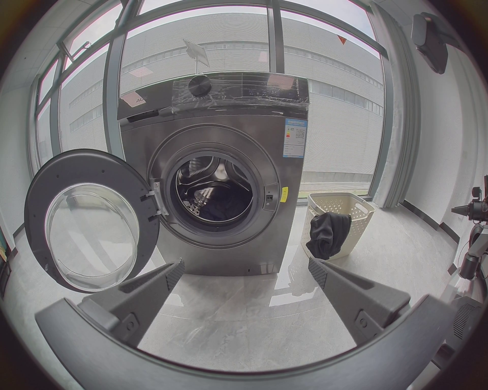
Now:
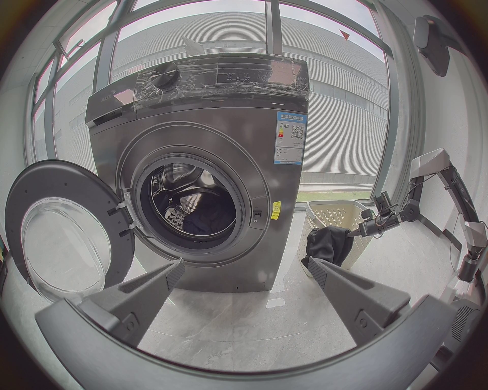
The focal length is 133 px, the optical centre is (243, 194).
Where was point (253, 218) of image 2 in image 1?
[266, 202]
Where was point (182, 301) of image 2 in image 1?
[197, 286]
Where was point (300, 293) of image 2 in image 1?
[304, 275]
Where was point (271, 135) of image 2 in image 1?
[280, 136]
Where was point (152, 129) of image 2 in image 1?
[187, 128]
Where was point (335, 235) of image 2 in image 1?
[334, 220]
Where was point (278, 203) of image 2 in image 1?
[286, 188]
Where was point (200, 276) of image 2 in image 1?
[216, 259]
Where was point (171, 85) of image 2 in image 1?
[205, 94]
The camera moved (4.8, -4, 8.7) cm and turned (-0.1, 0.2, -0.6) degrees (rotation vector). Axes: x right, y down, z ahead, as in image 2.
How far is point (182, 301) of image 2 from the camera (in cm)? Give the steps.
In image 1: (197, 286)
Lens distortion: too large to triangulate
Estimated depth ≈ 48.1 cm
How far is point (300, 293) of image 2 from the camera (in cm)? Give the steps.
In image 1: (304, 275)
Lens distortion: too large to triangulate
Estimated depth ≈ 53.0 cm
